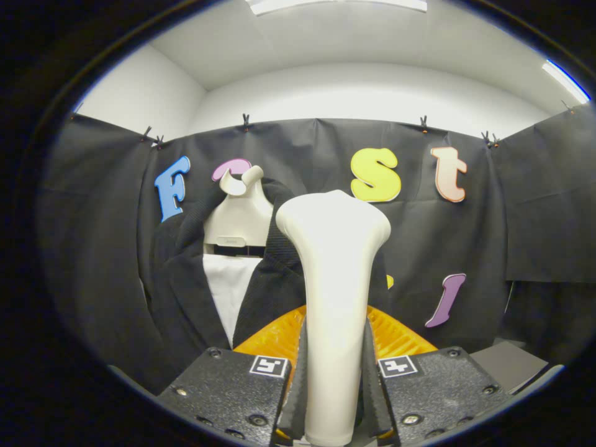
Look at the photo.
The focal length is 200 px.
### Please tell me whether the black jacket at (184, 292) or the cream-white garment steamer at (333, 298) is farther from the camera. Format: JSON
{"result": "black jacket"}

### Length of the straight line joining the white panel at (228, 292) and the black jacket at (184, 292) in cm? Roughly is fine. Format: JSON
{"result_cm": 9}

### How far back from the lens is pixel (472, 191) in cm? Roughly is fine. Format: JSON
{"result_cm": 58}

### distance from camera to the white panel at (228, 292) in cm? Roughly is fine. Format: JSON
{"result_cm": 24}

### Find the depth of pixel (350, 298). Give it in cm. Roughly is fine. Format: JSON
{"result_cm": 11}

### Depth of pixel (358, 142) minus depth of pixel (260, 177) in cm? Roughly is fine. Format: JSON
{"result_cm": 41}

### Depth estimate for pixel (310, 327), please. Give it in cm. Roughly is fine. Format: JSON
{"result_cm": 10}

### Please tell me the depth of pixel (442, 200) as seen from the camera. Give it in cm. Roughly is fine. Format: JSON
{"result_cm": 61}

